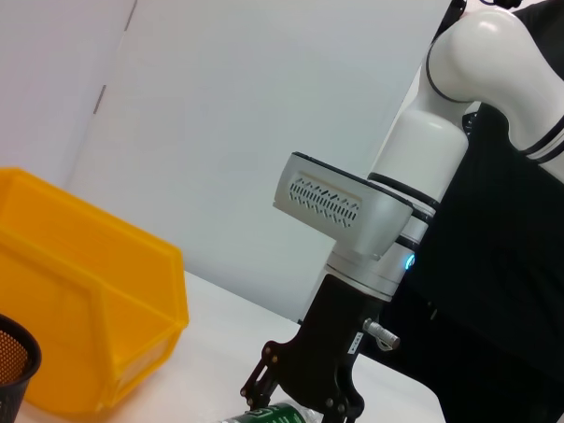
The point at 515,280 and the point at 12,141: which is further from the camera?
A) the point at 515,280 B) the point at 12,141
A) the point at 515,280
In terms of distance from the camera, does the point at 294,5 exceed the point at 517,272?
A) No B) Yes
A) No
The point at 515,280 and the point at 517,272: distance? Measure in inches.
0.7 inches
How far away from the viewer does the point at 77,249 sit?
A) 21.0 inches B) 35.3 inches
A) 21.0 inches
Estimate how far from the lens the point at 68,80 is.
A) 7.2 inches B) 11.4 inches C) 18.0 inches D) 28.5 inches
D) 28.5 inches
